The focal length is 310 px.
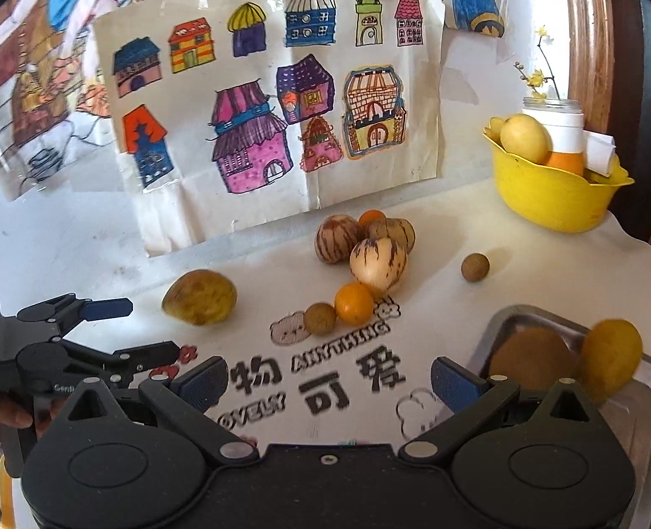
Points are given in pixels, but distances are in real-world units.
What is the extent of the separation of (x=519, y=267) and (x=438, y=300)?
4.26 inches

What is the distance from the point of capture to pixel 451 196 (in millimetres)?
403

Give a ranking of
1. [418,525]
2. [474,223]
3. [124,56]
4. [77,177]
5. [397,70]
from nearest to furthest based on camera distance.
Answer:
[418,525], [124,56], [77,177], [397,70], [474,223]

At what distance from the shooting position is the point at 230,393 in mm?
224

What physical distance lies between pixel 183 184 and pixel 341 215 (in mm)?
163

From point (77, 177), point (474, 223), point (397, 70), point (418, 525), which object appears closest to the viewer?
point (418, 525)

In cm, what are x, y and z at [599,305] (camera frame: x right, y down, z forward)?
(28.1, 3.6, 22.8)

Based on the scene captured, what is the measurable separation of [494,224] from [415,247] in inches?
4.52

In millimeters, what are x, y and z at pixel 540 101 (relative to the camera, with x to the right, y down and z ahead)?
(247, -195, 266)

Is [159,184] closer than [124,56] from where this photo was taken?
No

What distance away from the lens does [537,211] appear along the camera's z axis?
30.9 cm

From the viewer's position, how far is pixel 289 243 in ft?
1.19

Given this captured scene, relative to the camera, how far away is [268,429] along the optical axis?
0.648ft

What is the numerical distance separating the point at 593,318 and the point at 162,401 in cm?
34.0

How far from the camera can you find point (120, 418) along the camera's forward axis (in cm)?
5.7

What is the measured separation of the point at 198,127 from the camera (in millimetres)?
261

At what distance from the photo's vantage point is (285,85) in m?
0.27

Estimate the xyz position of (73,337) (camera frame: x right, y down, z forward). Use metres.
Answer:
(-0.303, 0.082, 0.280)

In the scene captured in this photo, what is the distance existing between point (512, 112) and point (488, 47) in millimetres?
113

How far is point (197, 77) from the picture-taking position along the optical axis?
230mm

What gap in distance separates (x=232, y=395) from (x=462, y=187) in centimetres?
39.9

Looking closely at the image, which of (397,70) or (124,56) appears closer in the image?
(124,56)

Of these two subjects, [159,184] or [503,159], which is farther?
[503,159]
